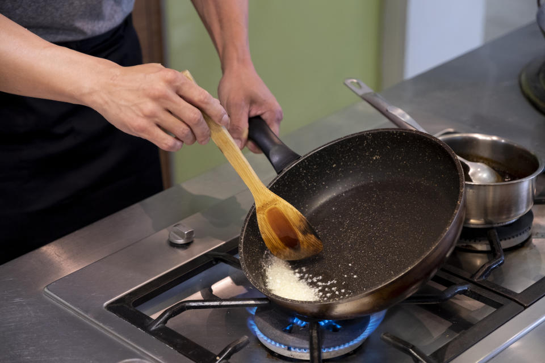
Side to side, the width of the frying pan is about twenty-nine centimetres.
A string stretched from the metal spoon in pot at (410,123) to the stainless steel saucepan at (502,193) would measure seventeen centimetres.
From the lens, the wooden spoon at (268,205) is about one hundred twenty-three centimetres away.
